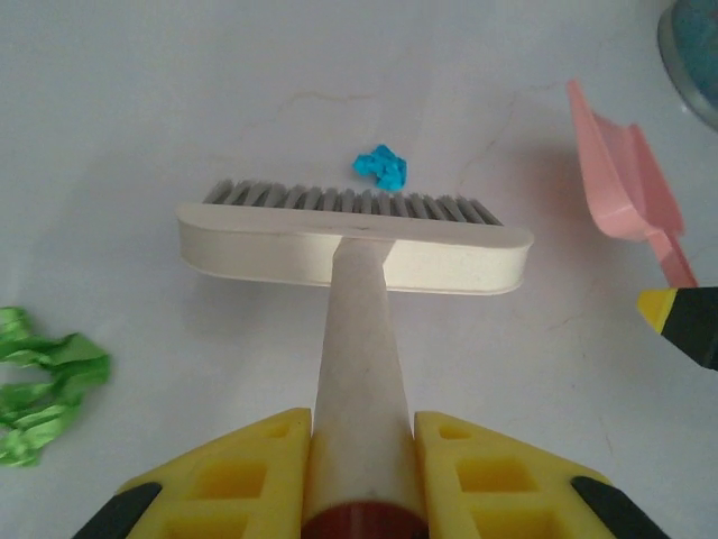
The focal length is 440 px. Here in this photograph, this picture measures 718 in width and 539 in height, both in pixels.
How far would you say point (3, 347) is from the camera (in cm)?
23.1

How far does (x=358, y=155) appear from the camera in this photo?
13.77 inches

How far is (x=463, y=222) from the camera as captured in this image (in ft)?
0.625

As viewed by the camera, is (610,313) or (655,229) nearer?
(655,229)

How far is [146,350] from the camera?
0.882ft

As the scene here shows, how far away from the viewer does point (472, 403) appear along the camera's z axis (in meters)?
0.339

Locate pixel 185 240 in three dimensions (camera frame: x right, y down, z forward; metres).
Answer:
(-0.071, -0.011, 0.181)

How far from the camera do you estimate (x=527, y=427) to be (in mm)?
352

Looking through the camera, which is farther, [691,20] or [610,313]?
[691,20]

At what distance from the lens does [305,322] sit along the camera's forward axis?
1.014 feet

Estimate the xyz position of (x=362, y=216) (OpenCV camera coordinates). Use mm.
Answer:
(1, -22, 184)

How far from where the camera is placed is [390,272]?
0.586 ft

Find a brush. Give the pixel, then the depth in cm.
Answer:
[353,240], 17.1 cm

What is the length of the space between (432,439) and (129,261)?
25.8 cm

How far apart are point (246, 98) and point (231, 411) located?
22.9 cm

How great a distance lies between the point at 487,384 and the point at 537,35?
1.277ft

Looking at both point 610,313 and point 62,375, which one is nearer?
point 62,375

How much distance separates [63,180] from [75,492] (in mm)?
185
